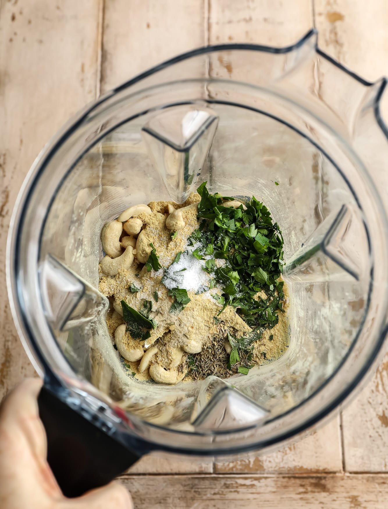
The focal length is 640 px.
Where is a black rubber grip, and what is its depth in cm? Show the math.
Pixel: (79, 448)
Edges: (37, 398), (109, 481)
Size in the image = √((109 - 37)² + (481 - 398)²) = 110 px
True size ≈ 4.8 cm
Depth = focal length × true size / size in the image = 640 × 4.8 / 110 = 27.9 cm
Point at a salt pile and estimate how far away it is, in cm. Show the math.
Pixel: (187, 274)
Edges: (165, 272), (208, 274)
Size in the image = √((208 - 165)² + (274 - 272)²) = 43 px
True size ≈ 2.5 cm
Depth = focal length × true size / size in the image = 640 × 2.5 / 43 = 37.2 cm
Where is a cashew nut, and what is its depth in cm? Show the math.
Pixel: (111, 238)
Edges: (111, 221), (111, 257)
Size in the image = 257 - 221 = 36 px
True size ≈ 2.1 cm
Depth = focal length × true size / size in the image = 640 × 2.1 / 36 = 37.3 cm
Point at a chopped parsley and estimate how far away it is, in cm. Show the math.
Pixel: (242, 256)
Edges: (205, 182), (270, 328)
Size in the image = √((270 - 205)² + (328 - 182)²) = 160 px
True size ≈ 9.1 cm
Depth = focal length × true size / size in the image = 640 × 9.1 / 160 = 36.4 cm
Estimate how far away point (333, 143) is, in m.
0.316
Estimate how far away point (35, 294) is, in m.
0.289
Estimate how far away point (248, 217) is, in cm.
37.0
